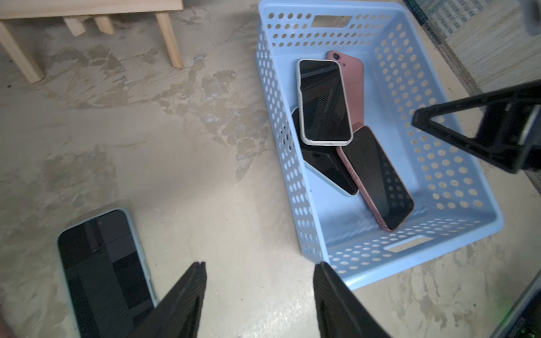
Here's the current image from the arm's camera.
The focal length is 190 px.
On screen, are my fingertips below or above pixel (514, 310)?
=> above
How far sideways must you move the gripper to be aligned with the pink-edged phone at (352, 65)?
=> 162 mm right
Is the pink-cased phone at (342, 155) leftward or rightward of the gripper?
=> right
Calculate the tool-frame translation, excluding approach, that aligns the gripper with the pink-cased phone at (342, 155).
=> 122 mm right and 31 mm down
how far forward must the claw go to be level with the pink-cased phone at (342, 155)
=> approximately 200 mm
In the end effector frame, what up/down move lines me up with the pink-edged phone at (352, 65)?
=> 83 mm up
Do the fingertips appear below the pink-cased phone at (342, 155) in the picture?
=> yes
